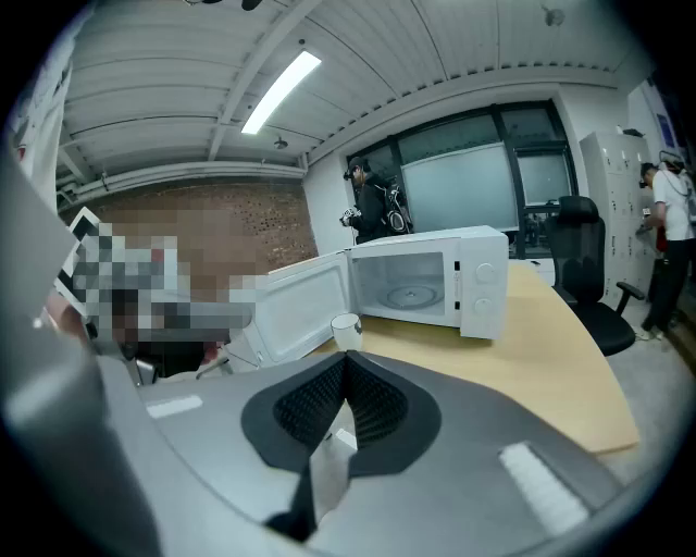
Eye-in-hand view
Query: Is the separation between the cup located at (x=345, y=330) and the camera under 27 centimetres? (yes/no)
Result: No.
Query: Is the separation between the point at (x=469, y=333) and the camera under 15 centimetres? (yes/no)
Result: No.
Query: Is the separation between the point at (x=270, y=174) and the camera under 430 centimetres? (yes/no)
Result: Yes.
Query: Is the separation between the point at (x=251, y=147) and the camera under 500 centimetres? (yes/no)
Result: Yes.
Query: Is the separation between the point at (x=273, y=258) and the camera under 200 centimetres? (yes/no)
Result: No.
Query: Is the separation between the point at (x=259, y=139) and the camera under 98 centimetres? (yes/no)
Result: No.
